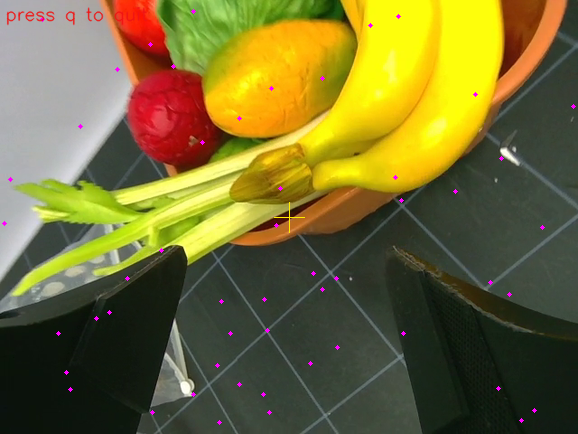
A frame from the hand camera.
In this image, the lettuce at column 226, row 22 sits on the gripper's left.
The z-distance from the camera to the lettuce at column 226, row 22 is 9.2 inches.
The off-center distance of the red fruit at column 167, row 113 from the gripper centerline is 3.0 inches left.
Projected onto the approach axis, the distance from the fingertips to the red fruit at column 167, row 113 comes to 4.5 inches.
